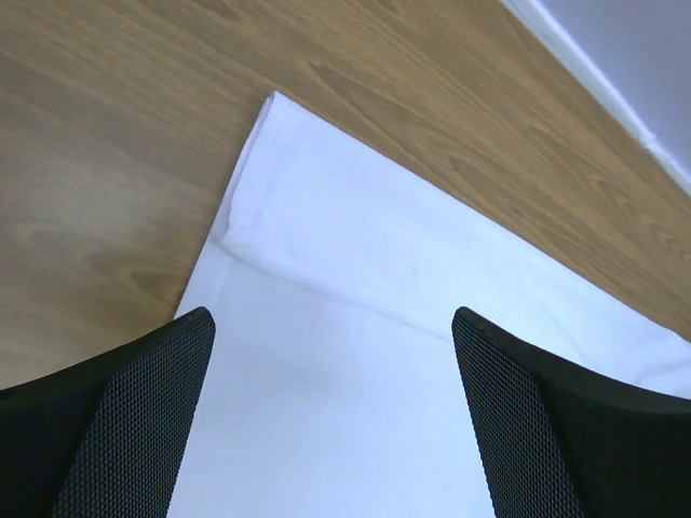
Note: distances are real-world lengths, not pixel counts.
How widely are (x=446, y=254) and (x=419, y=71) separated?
0.136 metres

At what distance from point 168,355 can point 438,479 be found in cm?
28.7

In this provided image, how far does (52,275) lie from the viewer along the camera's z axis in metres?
0.218

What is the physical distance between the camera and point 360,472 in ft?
0.985

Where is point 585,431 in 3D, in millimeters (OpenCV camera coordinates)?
(38, 27, 66)

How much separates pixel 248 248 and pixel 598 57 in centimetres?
35.9

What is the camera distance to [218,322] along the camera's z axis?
0.255 metres

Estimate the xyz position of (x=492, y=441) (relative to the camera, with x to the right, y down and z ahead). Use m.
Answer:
(0.038, 0.046, 0.110)

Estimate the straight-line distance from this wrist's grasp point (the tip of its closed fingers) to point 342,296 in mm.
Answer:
140

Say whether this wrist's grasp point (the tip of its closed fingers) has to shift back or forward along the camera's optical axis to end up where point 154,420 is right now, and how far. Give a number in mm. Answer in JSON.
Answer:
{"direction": "back", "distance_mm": 44}

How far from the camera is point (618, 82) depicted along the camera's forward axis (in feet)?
1.293

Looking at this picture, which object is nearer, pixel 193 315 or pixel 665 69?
pixel 193 315

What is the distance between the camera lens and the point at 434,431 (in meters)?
0.326

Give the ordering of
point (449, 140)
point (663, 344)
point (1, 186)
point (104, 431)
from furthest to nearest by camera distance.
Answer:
point (663, 344) → point (449, 140) → point (1, 186) → point (104, 431)

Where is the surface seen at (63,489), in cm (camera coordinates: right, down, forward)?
(-4.9, 3.9, 7.2)

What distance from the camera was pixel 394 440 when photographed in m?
0.311

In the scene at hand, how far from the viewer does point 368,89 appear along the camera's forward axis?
0.958 feet

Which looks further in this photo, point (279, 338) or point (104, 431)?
point (279, 338)

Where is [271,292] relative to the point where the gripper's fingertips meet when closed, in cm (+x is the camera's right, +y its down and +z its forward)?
(-4.2, -0.1, 11.9)

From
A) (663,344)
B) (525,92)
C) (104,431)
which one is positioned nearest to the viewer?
(104,431)

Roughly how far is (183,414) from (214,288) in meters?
0.138

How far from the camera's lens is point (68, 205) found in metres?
0.221

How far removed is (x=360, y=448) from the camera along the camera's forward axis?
299mm

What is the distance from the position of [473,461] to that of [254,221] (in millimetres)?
261

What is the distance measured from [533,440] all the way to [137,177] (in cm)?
23.1

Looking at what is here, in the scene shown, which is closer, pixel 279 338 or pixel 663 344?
pixel 279 338

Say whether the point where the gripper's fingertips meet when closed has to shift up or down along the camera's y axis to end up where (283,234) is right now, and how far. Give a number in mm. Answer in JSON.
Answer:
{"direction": "up", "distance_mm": 37}
